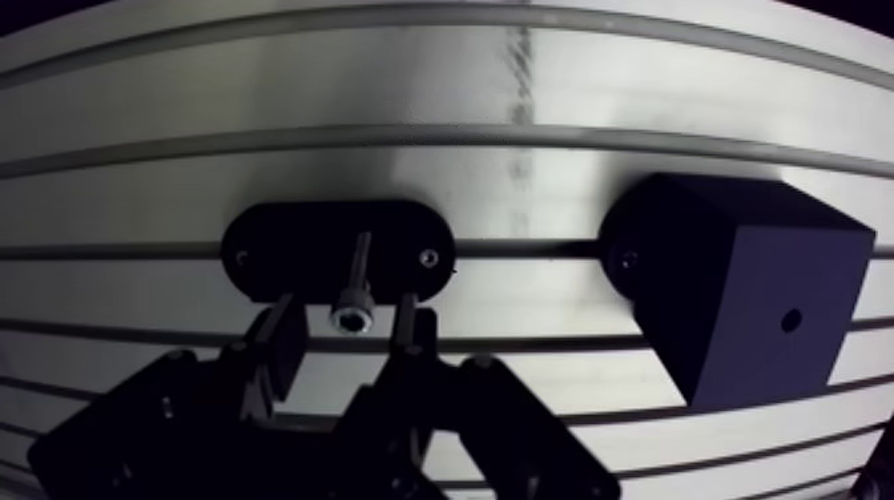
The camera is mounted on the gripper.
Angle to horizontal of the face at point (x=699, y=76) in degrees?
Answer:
0
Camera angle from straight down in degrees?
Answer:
22
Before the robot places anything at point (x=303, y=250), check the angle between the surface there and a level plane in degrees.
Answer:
7
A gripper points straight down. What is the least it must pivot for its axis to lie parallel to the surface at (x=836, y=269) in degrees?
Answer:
89
